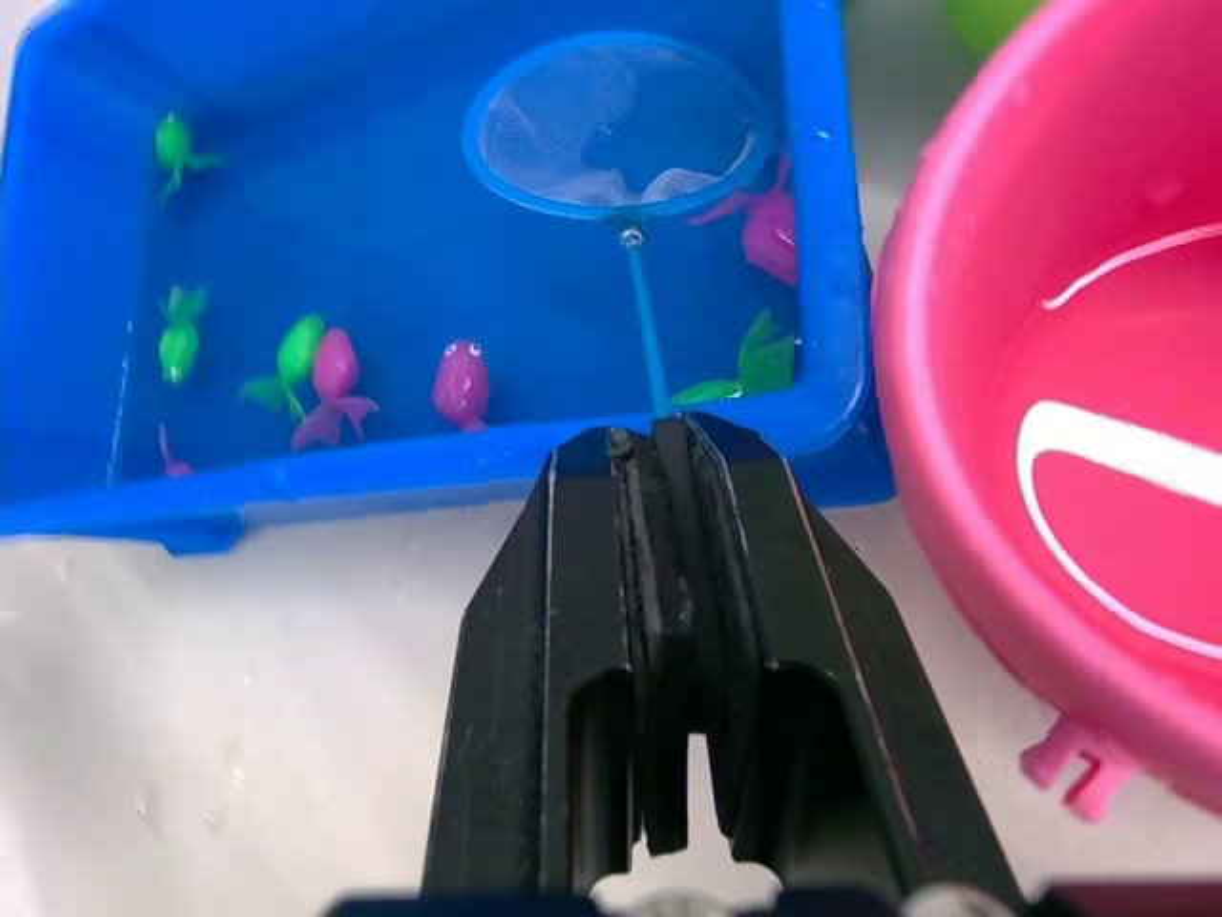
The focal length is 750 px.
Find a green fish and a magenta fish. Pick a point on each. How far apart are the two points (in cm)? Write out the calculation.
Green fish: pixel (273, 392), depth ≈ 24.9 cm
Magenta fish: pixel (337, 367), depth ≈ 22.8 cm
Difference across the image ≈ 3.0 cm
Depth difference = 24.9 - 22.8 = 2.1 cm
Distance = √(difference across the image² + depth difference²) = √(3.0² + 2.1²) = 3.7 cm
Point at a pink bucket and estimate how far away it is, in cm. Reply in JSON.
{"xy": [1051, 287], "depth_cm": 14.4}
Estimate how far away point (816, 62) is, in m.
0.138
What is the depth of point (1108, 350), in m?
0.146
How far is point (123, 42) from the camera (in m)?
0.258
